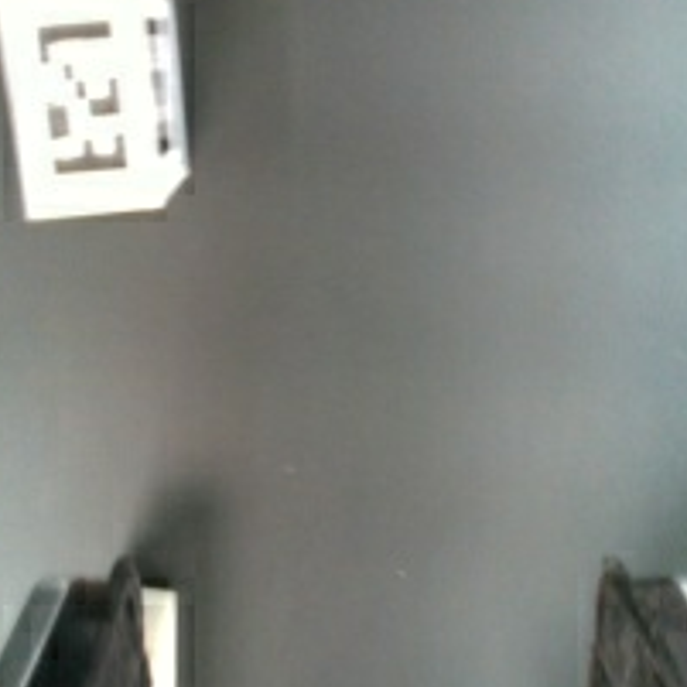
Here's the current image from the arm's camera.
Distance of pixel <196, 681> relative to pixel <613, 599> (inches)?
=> Close to 6.0 inches.
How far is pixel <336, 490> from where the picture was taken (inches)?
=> Estimated at 7.2 inches.
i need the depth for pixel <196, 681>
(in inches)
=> Approximately 7.6 inches.
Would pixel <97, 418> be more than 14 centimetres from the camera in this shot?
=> yes
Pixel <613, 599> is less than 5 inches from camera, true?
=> yes
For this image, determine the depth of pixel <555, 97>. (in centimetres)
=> 16.2 centimetres.
